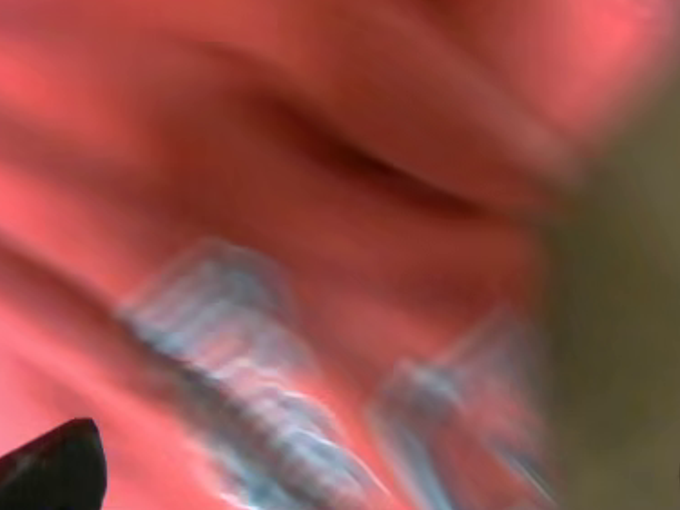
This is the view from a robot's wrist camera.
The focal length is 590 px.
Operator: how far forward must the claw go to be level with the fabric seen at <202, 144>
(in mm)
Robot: Counting only the direction the gripper points, the fabric seen at <202, 144> is ahead of the jaw tips by 119 mm.
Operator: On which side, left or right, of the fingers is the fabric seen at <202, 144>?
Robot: To bring the tool in line with the fabric seen at <202, 144>, nudge it left.
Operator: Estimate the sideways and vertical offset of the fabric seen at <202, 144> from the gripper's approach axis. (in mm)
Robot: The in-plane displacement from the gripper axis to the fabric seen at <202, 144> amounts to 62 mm left and 22 mm up.
